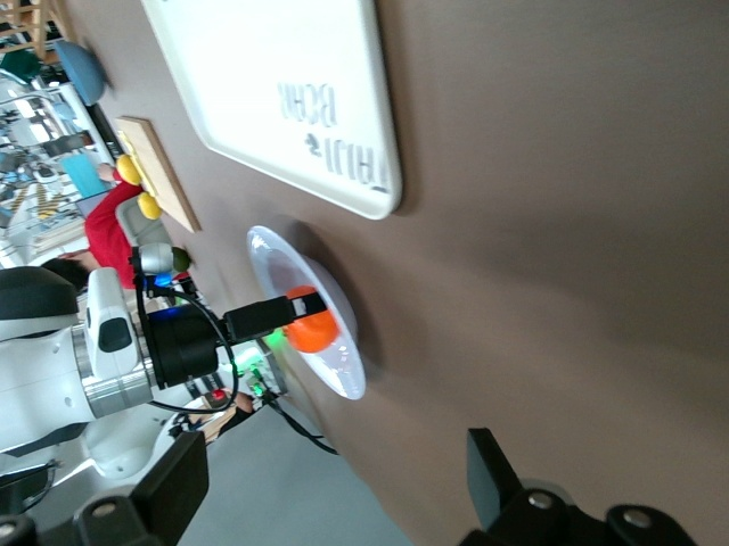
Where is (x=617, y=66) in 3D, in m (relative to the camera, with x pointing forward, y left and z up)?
(0.149, -0.086, 0.071)

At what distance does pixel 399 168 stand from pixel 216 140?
1.077 feet

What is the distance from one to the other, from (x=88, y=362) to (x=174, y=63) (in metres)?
0.34

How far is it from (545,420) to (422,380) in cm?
13.8

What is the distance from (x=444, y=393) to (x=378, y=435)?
0.871ft

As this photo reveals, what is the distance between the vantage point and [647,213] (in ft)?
0.54

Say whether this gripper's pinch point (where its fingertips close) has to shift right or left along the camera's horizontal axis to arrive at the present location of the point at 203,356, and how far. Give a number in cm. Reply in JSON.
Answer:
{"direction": "left", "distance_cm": 13.0}

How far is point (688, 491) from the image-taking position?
214mm

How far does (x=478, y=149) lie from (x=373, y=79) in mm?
74

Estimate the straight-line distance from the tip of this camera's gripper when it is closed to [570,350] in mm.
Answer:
139

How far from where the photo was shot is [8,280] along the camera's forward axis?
319mm

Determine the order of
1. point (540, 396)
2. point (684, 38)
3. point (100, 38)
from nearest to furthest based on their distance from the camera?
1. point (684, 38)
2. point (540, 396)
3. point (100, 38)

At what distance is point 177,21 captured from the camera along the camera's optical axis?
440 mm

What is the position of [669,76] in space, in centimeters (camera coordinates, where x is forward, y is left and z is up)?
(13.9, -9.6, 6.3)

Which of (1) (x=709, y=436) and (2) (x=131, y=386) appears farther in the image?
(2) (x=131, y=386)

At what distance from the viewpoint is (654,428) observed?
0.21m

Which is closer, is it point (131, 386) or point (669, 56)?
point (669, 56)

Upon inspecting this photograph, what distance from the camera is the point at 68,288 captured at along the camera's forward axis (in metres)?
0.35

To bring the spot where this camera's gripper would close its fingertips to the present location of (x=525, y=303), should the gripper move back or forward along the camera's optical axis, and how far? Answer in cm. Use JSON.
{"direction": "forward", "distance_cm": 7.9}

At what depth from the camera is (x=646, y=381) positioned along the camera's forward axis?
0.20 meters

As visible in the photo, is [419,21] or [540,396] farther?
[540,396]

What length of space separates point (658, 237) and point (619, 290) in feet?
0.11

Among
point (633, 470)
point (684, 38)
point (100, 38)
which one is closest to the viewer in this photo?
point (684, 38)

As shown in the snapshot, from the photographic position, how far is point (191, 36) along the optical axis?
0.43 meters

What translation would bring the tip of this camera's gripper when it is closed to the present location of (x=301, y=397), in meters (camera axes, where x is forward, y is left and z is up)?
(0.787, 0.132, -0.206)

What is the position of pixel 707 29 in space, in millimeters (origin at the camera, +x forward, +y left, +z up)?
(126, -98, 71)

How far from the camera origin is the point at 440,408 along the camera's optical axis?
0.40 meters
